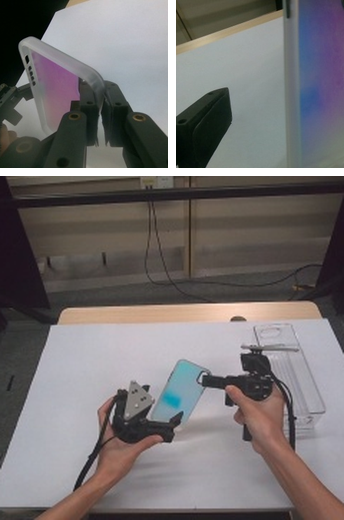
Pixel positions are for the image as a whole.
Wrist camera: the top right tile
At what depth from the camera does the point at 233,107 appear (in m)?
0.214

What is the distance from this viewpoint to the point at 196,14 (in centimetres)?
136.4

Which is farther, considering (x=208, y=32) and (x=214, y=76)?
(x=208, y=32)

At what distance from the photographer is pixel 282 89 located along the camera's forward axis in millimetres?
222

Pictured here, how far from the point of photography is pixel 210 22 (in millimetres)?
1453

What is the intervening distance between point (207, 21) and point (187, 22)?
0.155 metres

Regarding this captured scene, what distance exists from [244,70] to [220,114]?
0.622 ft

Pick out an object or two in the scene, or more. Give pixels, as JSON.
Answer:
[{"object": "case", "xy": [328, 87]}]

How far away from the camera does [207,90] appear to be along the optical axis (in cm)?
24.8

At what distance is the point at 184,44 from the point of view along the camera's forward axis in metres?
0.434

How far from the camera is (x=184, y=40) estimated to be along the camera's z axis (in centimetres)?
140.0

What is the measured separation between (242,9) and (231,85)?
1515 millimetres

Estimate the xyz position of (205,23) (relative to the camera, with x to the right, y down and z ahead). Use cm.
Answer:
(-47.1, -53.7, 144.0)

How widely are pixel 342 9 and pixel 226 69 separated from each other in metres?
0.217

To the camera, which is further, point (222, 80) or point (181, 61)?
point (181, 61)

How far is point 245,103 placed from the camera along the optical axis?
215 millimetres

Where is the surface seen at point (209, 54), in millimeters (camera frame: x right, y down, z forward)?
(-101, -61, 331)

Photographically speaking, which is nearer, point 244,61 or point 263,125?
point 263,125
